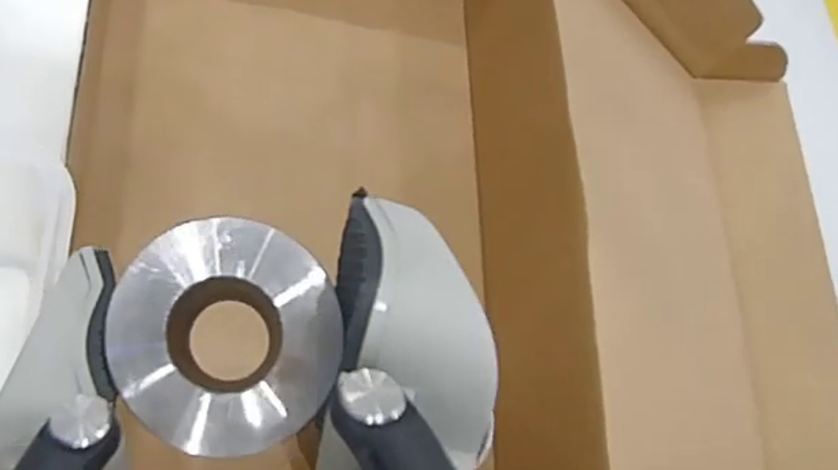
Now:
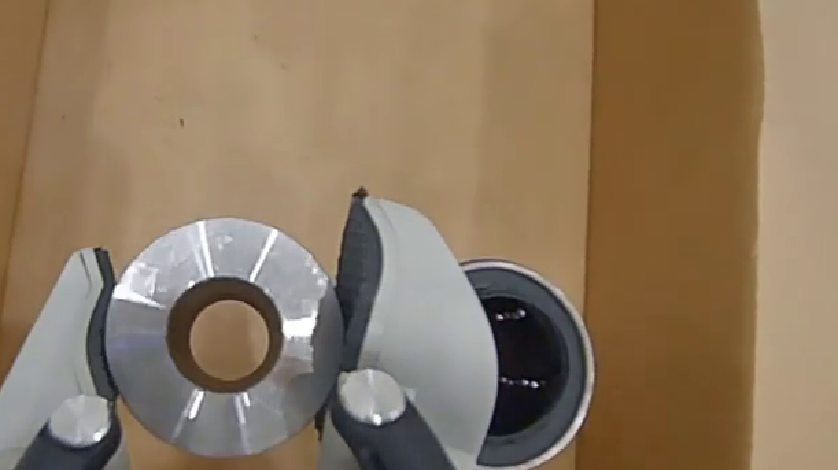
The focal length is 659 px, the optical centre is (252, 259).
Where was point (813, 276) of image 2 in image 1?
[642, 344]
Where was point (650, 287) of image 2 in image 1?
[532, 360]
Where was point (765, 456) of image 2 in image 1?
out of view
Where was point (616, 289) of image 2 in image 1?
[510, 365]
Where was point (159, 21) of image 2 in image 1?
[163, 177]
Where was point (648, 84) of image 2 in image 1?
[516, 215]
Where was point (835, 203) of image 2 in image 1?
[655, 293]
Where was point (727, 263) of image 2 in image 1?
[578, 337]
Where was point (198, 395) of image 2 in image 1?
moved
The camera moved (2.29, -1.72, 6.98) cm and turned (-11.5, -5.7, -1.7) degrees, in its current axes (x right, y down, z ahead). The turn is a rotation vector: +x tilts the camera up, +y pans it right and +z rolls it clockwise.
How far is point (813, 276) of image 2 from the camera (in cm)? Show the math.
Same point in image 1: (642, 344)
Lens distortion: too large to triangulate
Depth ≈ 19.0 cm
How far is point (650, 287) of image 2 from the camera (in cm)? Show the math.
Same point in image 1: (532, 360)
Lens distortion: too large to triangulate
Depth ≈ 20.8 cm
